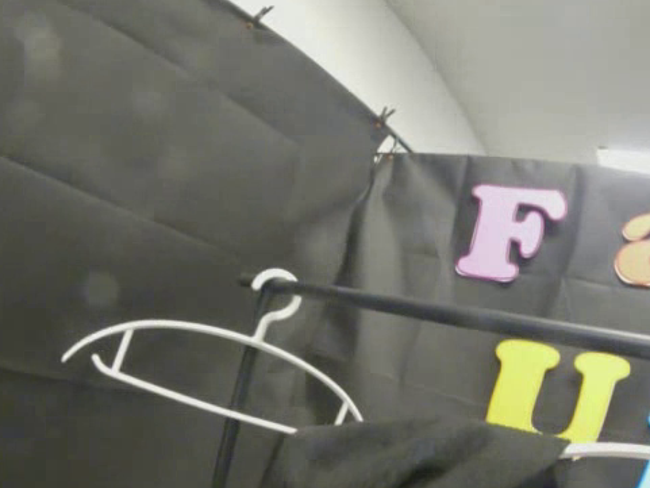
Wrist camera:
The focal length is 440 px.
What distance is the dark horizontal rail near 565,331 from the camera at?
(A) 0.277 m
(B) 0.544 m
(A) 0.277 m
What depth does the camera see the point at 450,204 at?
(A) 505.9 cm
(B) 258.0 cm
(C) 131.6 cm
(C) 131.6 cm
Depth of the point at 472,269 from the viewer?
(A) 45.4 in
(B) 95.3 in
(A) 45.4 in
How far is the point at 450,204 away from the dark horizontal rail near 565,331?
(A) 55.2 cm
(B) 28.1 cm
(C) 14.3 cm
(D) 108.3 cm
(D) 108.3 cm
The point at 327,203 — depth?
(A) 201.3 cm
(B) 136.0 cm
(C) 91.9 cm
(B) 136.0 cm
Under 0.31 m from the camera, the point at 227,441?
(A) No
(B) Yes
(A) No
